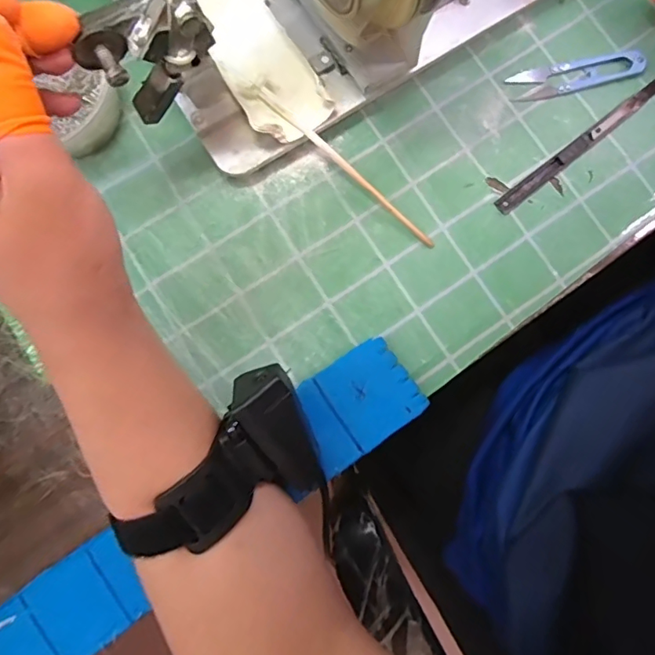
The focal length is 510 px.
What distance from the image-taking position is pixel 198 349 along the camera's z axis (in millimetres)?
350

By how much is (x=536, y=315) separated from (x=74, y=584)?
1.090 ft

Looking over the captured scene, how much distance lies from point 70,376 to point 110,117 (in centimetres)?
19.6

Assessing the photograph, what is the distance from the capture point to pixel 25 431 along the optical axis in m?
0.36

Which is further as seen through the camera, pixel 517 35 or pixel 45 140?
pixel 517 35

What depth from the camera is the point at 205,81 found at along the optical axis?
303mm

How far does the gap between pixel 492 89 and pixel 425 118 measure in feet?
0.18

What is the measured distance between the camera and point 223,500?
10.60 inches

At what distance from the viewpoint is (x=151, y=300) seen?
1.163 feet

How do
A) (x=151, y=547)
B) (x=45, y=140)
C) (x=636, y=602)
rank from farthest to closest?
(x=151, y=547)
(x=636, y=602)
(x=45, y=140)

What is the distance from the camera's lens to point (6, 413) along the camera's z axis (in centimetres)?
36.3

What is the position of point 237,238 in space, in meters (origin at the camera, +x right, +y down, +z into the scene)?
(-0.061, -0.063, 0.353)

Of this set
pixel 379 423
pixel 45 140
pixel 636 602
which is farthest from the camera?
pixel 379 423

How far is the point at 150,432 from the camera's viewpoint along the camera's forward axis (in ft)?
0.85

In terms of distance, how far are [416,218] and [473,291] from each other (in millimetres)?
64

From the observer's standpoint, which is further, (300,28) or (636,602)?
(300,28)

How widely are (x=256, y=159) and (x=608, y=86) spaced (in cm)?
26.3

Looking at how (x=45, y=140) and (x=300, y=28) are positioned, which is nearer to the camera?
(x=45, y=140)

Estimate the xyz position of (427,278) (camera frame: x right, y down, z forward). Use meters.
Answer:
(0.070, -0.035, 0.343)

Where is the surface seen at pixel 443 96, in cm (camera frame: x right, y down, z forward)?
(8.5, -17.0, 34.5)

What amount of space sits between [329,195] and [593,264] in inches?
7.59

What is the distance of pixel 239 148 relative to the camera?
33.4cm

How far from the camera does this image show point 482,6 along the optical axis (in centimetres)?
32.6
